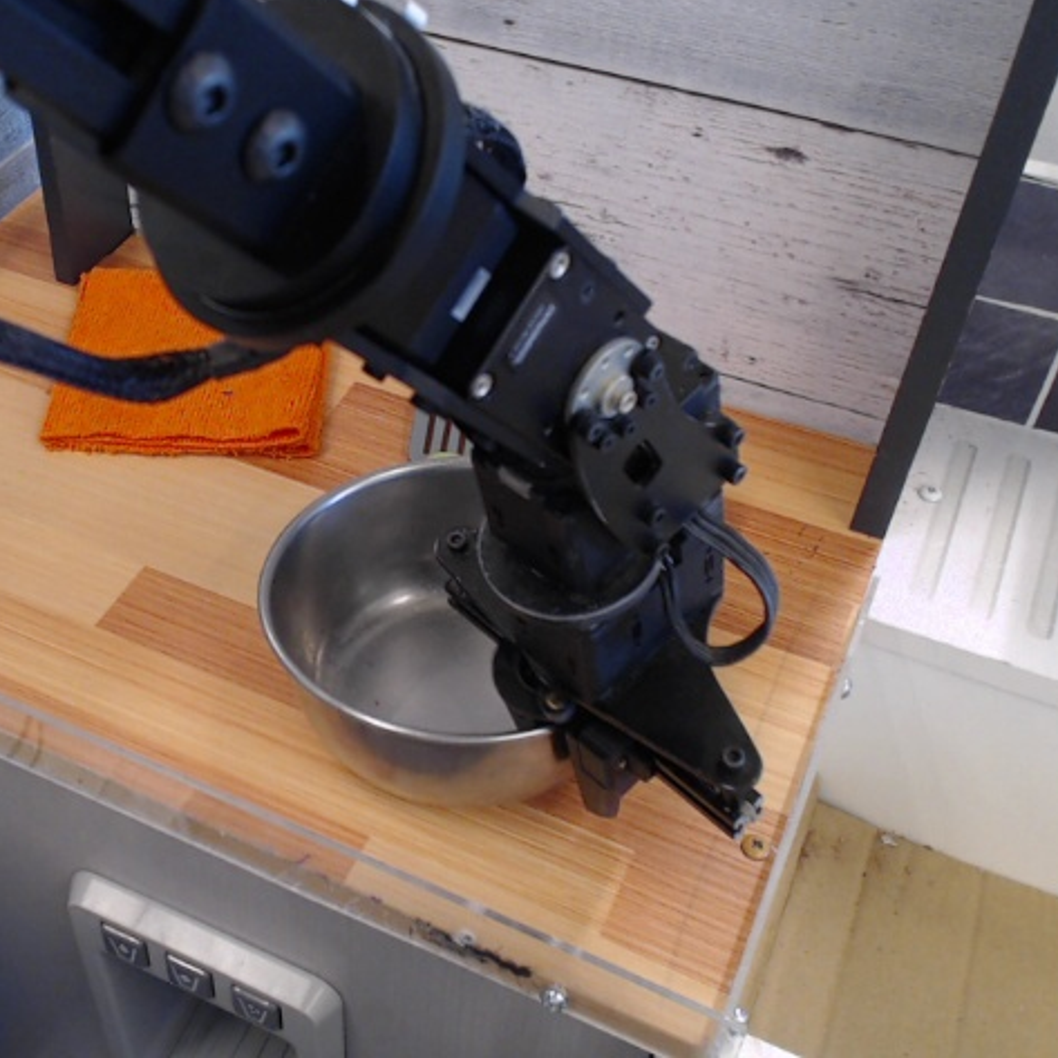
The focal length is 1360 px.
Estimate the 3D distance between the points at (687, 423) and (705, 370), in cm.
2.3
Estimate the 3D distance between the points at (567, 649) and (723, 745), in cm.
4.2
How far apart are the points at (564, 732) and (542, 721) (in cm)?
1.7
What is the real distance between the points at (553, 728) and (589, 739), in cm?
3.8
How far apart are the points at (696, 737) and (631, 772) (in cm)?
3.1
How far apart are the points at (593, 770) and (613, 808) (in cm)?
2.2
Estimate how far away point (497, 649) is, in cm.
35.0
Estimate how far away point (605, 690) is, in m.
0.316
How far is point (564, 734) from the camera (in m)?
0.377
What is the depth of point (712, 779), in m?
0.303
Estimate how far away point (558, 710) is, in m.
0.364
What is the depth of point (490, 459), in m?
0.267
